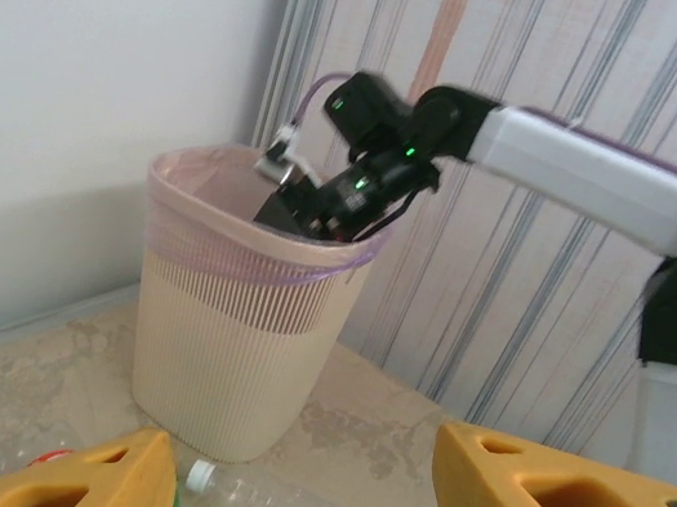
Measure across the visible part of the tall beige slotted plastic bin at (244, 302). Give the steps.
Real size ≈ 23.2 cm
Edge pixels: (144, 260), (329, 351)
Size in the image = sqrt((329 - 144)^2 + (351 - 260)^2) = 206 px
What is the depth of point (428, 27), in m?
0.762
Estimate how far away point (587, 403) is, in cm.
74.6
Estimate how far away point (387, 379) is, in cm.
82.9
